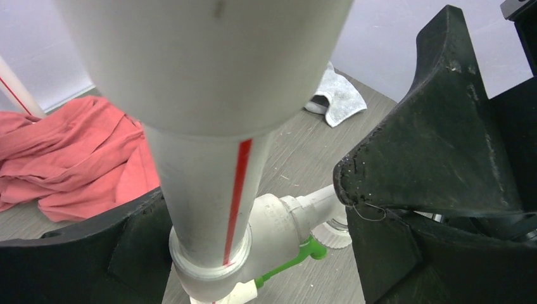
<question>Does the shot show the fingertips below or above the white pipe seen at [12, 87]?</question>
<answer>The fingertips appear below the white pipe seen at [12, 87] in the shot.</answer>
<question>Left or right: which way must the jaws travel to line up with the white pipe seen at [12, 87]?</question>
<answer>Confirmed: left.</answer>
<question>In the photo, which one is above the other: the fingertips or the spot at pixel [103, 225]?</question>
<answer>The fingertips appear above the spot at pixel [103, 225] in the photo.</answer>
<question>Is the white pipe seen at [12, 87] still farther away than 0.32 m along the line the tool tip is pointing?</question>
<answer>No.</answer>
